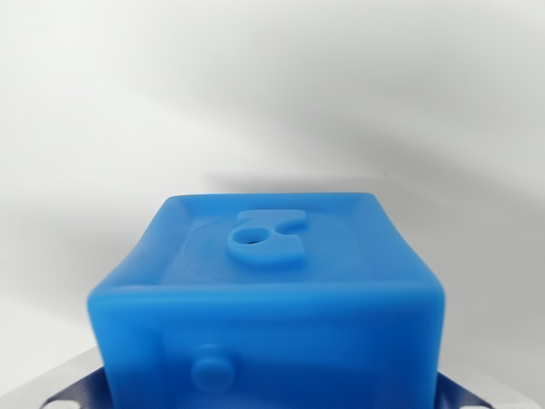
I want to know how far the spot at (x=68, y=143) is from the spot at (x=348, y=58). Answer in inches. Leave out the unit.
3.5
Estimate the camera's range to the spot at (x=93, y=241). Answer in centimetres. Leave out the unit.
14.4
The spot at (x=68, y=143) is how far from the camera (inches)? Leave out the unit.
5.3
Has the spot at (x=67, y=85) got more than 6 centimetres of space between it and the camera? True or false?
true
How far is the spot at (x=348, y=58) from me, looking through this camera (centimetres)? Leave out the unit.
12.7
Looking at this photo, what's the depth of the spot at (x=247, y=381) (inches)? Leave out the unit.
3.0
